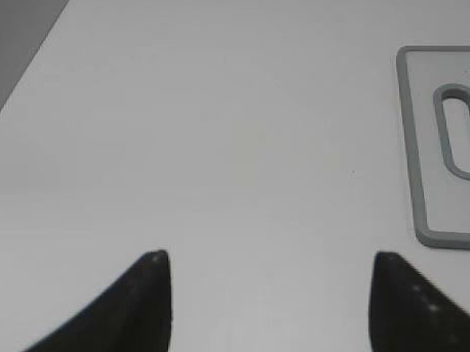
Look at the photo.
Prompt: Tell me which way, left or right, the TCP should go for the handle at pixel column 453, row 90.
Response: Right.

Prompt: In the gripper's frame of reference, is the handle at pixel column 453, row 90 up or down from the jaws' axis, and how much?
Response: Down: 3.7 cm.

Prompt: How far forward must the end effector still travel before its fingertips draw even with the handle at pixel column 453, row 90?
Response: 36.5 cm.

